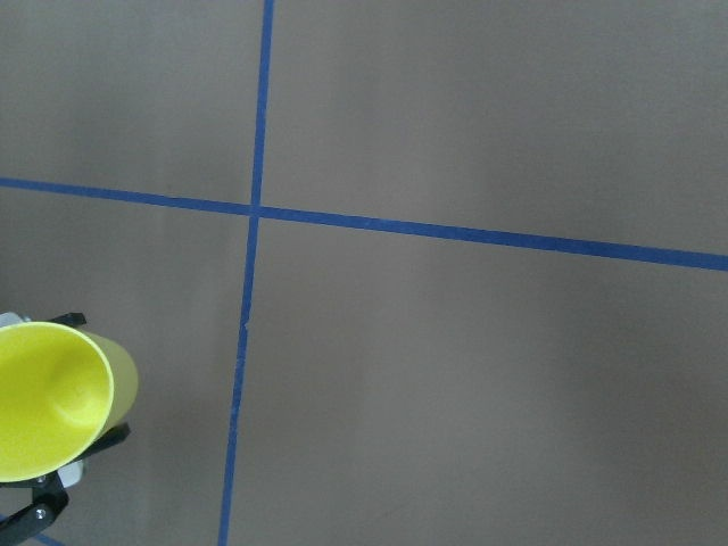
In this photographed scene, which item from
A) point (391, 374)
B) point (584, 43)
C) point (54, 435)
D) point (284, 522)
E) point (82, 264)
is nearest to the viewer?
point (54, 435)

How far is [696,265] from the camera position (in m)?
0.344

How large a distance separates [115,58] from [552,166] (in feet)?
1.436

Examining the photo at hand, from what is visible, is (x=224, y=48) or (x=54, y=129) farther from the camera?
(x=54, y=129)

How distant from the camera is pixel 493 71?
15.31 inches

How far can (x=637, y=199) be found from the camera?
35.6 centimetres

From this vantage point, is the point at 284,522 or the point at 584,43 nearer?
the point at 584,43

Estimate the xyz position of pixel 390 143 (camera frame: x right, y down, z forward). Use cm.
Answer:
(2.3, -10.3, 42.2)

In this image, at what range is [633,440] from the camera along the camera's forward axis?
36.2 cm

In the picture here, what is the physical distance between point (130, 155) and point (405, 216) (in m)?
0.297

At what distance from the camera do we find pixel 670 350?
352 millimetres

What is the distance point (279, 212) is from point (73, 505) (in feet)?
1.344

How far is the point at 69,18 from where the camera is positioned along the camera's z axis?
553mm

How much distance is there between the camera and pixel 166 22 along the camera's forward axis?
0.504 meters

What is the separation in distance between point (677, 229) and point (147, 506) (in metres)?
0.537

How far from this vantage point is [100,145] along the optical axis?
54.3 centimetres

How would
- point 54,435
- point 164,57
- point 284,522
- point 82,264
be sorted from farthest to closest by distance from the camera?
point 82,264
point 164,57
point 284,522
point 54,435

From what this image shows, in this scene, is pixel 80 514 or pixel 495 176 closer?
pixel 495 176

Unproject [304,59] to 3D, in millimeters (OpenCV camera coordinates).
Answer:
(-49, -181, 449)

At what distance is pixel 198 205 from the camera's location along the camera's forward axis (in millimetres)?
498

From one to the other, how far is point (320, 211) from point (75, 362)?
21.6 cm

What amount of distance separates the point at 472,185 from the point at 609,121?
0.332 ft

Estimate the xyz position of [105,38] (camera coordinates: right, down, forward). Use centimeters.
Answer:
(-26.2, -23.9, 53.5)
